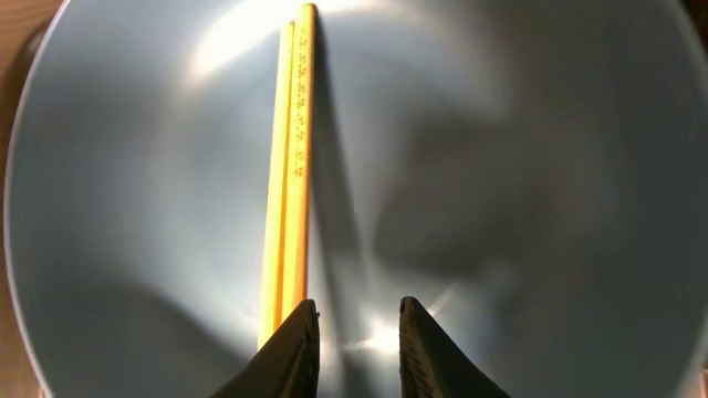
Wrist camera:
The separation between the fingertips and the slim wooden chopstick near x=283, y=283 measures 27mm.
